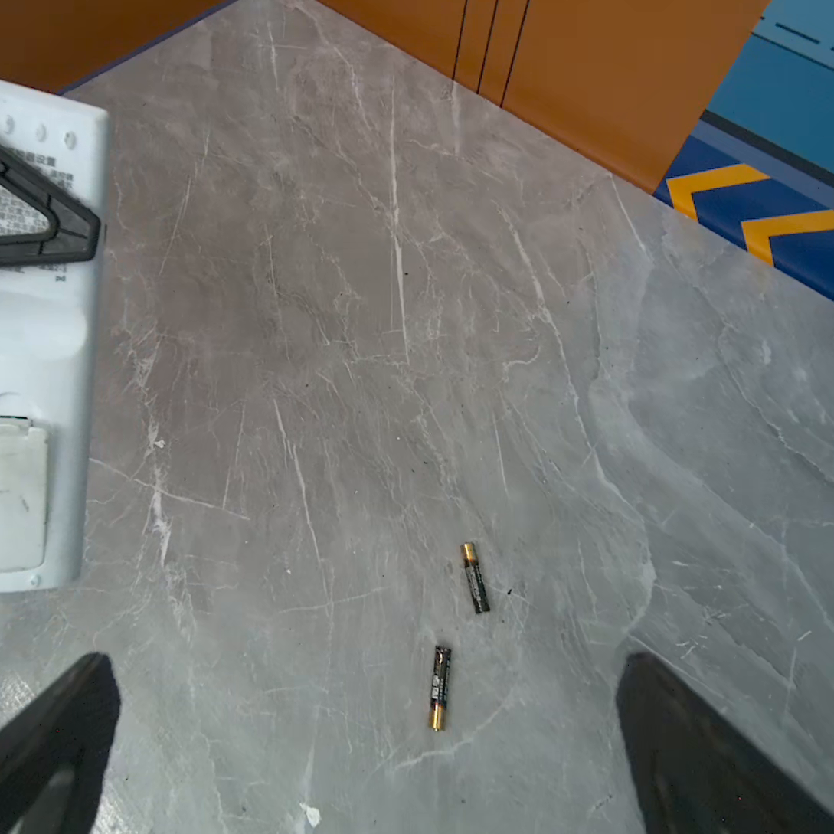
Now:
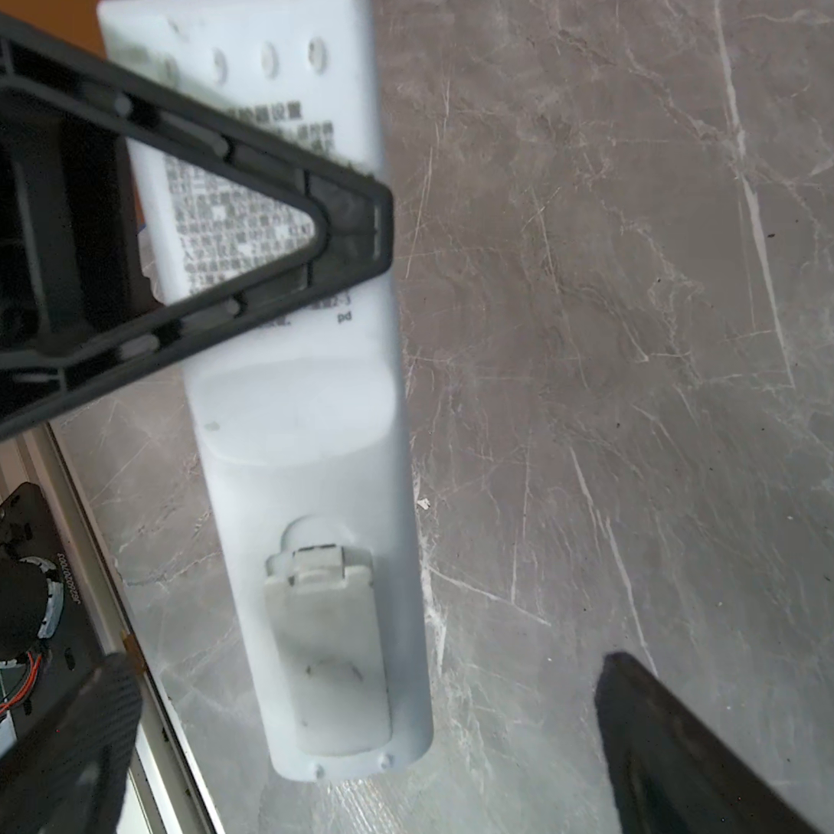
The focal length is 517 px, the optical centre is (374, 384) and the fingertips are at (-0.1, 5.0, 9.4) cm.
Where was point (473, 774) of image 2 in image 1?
[182, 631]
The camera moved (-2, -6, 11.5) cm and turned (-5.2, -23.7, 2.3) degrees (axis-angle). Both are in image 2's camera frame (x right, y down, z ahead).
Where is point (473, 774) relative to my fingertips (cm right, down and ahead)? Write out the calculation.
Match in image 1: (182, 631)
Lens distortion: small
With the camera's turn undone = (182, 631) rotated by (5.2, 23.7, -2.3) degrees = (415, 566)
Parallax in y = 566 - 774 = -208 px
Pixels from centre = 566 - 384 = 182 px
Depth = (focal length × move down - pixels from centre × move ahead) / parallax = (517 × (-6) - 182 × 11.5) / (-208) = (-3102 - 2093) / (-208) = -5195 / (-208) = 25.0 cm
Right of the camera ≈ 4.8 cm
Down from the camera ≈ 17.7 cm
Offset = (right, down, depth) - fingertips = (4.8, 17.7, 25.0) - (-0.1, 5.0, 9.4) = (4.9, 12.7, 15.6) cm
Between the fingers? no
